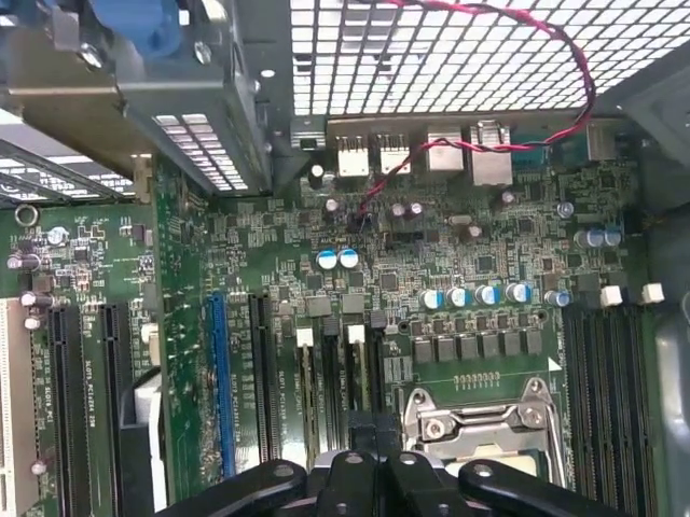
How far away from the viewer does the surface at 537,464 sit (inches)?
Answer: about 7.5 in
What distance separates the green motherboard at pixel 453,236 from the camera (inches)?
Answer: about 7.8 in
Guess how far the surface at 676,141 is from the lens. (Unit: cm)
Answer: about 15.1 cm
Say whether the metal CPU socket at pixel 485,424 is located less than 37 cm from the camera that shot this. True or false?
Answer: true
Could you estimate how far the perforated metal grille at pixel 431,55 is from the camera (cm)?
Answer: about 11.7 cm
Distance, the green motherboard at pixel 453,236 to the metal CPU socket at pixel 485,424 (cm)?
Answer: about 8.6 cm
